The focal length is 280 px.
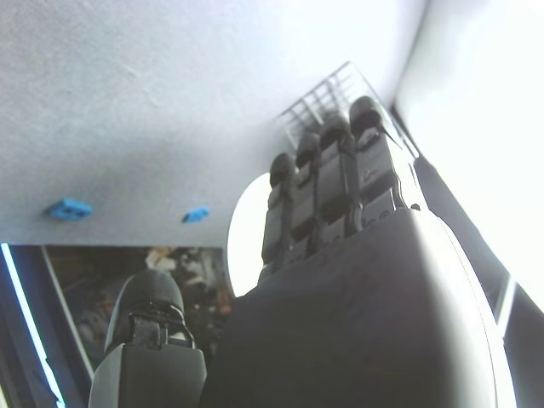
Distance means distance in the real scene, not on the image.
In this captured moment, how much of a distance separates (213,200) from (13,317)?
0.40 m

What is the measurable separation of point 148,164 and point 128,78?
0.14 meters

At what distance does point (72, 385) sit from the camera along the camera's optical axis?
51.0 cm

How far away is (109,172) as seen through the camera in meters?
0.34

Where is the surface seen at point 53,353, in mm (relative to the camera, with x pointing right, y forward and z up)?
(-398, 514, -273)

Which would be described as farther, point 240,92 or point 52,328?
point 52,328

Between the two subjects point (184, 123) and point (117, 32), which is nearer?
point (117, 32)

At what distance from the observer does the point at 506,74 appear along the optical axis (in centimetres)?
32.5

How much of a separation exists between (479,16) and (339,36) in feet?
0.54

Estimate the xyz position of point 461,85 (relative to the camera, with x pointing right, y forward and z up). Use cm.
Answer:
(28.1, 40.1, 17.6)

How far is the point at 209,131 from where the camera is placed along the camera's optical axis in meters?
0.37

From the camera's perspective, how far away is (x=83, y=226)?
1.346 ft

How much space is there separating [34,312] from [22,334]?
0.05 m

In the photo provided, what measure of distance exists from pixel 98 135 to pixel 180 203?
23.3 cm

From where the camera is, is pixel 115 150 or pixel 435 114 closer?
pixel 115 150

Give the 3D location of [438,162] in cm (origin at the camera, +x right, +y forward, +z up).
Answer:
(34.9, 57.1, 8.8)

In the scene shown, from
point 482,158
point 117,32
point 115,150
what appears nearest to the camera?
point 117,32

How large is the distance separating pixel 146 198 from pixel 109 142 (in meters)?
0.15

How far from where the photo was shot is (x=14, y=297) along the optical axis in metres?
0.52

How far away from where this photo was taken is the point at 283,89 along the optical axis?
37.1cm

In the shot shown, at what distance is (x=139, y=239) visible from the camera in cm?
55.2

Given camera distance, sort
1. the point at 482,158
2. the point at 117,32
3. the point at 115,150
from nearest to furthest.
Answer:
the point at 117,32
the point at 115,150
the point at 482,158

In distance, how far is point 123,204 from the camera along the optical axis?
41.9 cm
